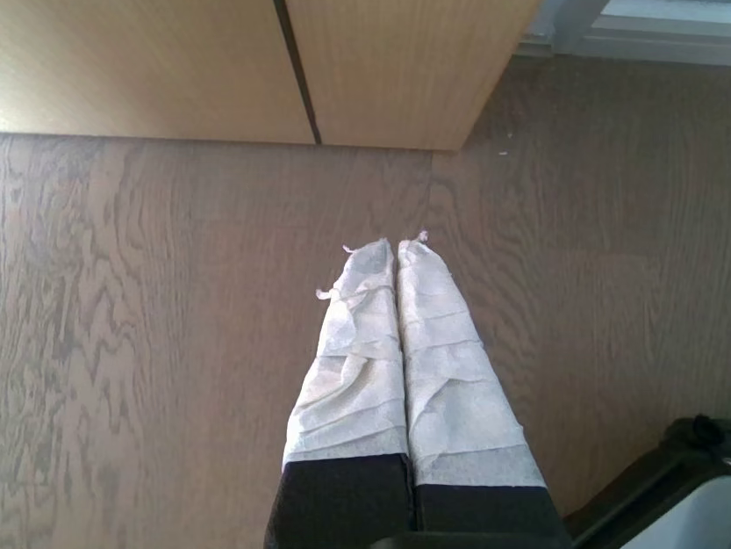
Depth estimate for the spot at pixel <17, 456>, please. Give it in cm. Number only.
60.7

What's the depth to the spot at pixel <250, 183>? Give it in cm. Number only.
63.9

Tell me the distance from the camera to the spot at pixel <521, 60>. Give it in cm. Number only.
65.2

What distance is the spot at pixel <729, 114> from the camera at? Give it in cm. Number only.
64.6

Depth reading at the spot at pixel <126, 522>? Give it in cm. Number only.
60.3

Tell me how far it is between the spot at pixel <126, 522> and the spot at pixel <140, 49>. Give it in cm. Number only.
48.5

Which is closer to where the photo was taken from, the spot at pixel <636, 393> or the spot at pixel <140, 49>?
spot at pixel <140, 49>

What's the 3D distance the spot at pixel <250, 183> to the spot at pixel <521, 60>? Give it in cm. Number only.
33.3

